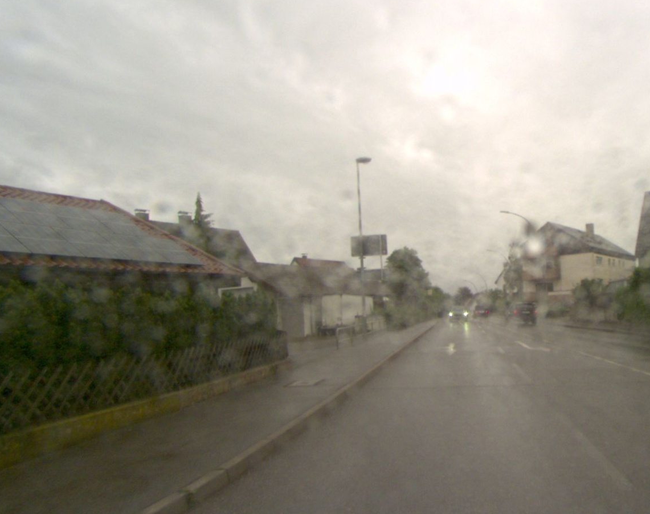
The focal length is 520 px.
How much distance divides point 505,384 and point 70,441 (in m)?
7.05

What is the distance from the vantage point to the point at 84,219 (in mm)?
16539

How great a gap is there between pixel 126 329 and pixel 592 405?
6.84m

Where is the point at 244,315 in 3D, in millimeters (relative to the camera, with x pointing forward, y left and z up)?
(11183, 1445, -1218)

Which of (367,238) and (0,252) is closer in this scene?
(0,252)

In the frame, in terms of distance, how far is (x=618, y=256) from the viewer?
202 ft

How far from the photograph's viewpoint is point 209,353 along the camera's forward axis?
9285mm

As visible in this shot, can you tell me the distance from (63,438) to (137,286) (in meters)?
8.41

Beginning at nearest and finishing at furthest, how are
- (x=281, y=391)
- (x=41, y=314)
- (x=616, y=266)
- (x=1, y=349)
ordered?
(x=1, y=349)
(x=41, y=314)
(x=281, y=391)
(x=616, y=266)

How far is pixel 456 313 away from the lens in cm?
4713

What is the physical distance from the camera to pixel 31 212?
51.5 ft

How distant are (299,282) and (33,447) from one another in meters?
28.5

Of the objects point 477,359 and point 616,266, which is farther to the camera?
point 616,266

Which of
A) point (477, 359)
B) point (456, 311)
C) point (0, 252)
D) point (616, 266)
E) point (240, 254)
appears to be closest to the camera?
point (0, 252)

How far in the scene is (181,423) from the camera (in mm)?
7708

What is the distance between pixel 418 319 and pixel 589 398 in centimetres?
3403

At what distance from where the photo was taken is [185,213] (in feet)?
163

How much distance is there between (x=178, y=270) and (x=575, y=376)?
10.8 meters

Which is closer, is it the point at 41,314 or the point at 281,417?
the point at 41,314

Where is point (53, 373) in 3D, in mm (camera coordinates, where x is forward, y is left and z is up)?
(6819, 2934, -1369)

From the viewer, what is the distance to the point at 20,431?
619 cm

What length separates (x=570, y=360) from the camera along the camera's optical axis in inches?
492

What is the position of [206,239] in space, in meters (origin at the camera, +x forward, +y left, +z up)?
(42.97, 8.11, 1.17)
